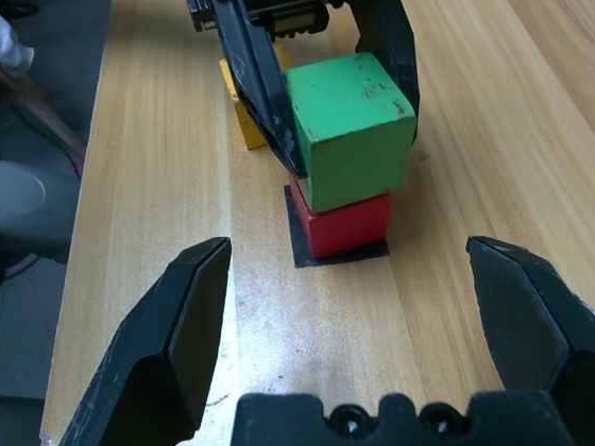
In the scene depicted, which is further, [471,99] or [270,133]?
[471,99]

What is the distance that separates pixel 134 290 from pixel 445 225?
164 millimetres

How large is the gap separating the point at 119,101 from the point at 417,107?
0.215 meters

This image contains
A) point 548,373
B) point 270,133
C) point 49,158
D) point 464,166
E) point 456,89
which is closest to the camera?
point 548,373

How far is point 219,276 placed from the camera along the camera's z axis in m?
0.115

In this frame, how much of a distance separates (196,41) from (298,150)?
0.212 meters

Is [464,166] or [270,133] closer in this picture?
[270,133]

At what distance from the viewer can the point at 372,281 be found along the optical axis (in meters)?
0.206

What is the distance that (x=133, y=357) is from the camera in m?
0.079

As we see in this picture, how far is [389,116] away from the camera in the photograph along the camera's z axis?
5.73 inches

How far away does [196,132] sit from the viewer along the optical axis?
0.270 meters

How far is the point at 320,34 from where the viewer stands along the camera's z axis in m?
0.314

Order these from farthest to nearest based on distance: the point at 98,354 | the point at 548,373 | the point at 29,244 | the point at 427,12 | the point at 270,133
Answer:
the point at 29,244 → the point at 427,12 → the point at 98,354 → the point at 270,133 → the point at 548,373

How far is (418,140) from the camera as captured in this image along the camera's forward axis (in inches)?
9.92

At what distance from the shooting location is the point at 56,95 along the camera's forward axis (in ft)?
4.753

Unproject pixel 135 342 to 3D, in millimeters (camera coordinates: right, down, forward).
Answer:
(-32, 23, 82)

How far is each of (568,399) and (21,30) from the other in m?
2.112

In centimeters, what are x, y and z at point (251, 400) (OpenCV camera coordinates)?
(-0.7, 2.6, 6.1)

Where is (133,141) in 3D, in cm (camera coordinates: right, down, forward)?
(-10.4, -5.2, 27.0)

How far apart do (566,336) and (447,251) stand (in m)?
0.139

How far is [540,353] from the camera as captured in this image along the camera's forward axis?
80 mm

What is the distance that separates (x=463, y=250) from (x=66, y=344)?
20.1 centimetres
